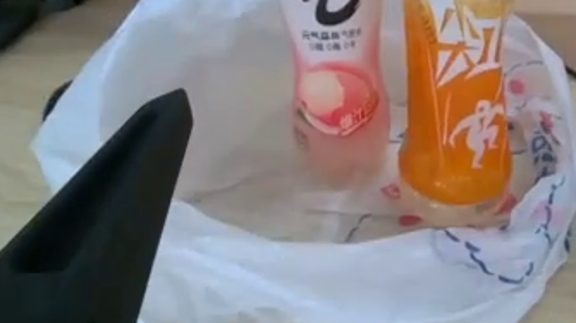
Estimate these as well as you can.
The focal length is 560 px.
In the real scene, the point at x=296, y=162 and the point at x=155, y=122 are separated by 0.278 meters, point to point.
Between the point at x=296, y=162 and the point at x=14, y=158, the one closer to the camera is the point at x=296, y=162.
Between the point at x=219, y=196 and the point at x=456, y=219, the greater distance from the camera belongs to the point at x=219, y=196.
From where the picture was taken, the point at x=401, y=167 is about 0.338 meters away.
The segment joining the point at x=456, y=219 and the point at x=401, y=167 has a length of 0.045 meters.
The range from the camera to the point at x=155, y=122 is 0.113 meters.
